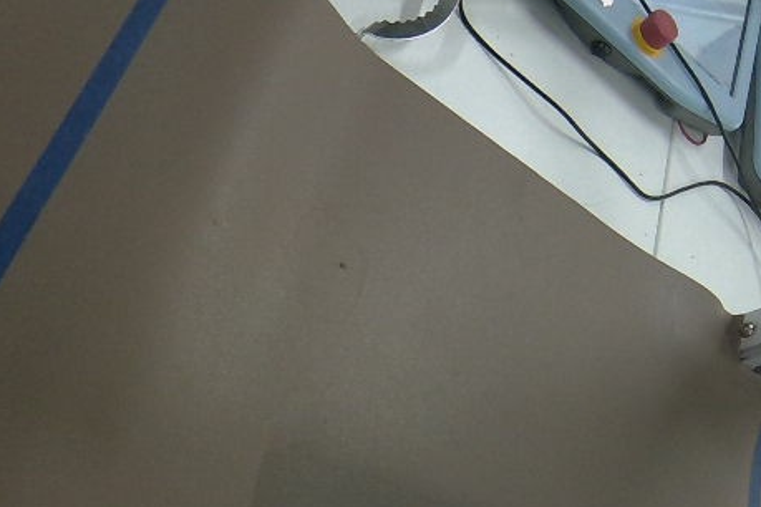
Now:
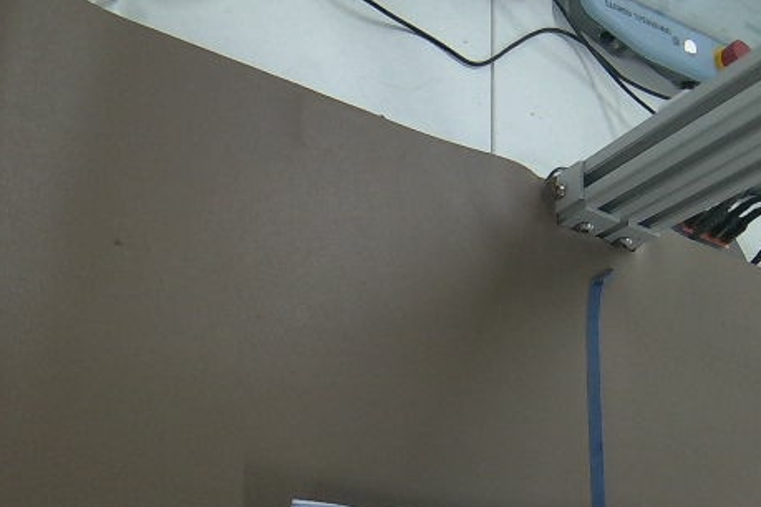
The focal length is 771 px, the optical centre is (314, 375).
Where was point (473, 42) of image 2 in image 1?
[648, 176]
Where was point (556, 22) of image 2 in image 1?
[724, 178]
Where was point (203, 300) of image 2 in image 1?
[408, 342]
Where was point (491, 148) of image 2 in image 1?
hidden
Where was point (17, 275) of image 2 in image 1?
[248, 270]
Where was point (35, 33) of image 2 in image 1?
[307, 54]
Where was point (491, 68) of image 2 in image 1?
[661, 205]
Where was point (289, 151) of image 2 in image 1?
[507, 223]
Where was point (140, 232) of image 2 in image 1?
[363, 261]
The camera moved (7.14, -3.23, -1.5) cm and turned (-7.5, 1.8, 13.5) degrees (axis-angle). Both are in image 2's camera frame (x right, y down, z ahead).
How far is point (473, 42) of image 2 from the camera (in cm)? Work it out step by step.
Same point in image 1: (648, 176)
Lens distortion: small
Without the rotation = (648, 176) rotated by (7.5, -1.8, -13.5) degrees = (566, -6)
Parallax in x = 566 − 473 = 93 px
Pixels from centre = 566 − 314 = 252 px
Depth = (focal length × move right − pixels from centre × move ahead) / parallax = (771 × 7.14 − 252 × (-1.5)) / 93 = (5504.94 − (-378)) / 93 = 5882.94 / 93 = 63.3 cm
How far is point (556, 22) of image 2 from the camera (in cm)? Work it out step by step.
Same point in image 1: (724, 178)
Lens distortion: small
Without the rotation = (724, 178) rotated by (7.5, -1.8, -13.5) degrees = (643, -22)
Parallax in x = 643 − 556 = 87 px
Pixels from centre = 643 − 314 = 329 px
Depth = (focal length × move right − pixels from centre × move ahead) / parallax = (771 × 7.14 − 329 × (-1.5)) / 87 = (5504.94 − (-493.5)) / 87 = 5998.44 / 87 = 68.9 cm
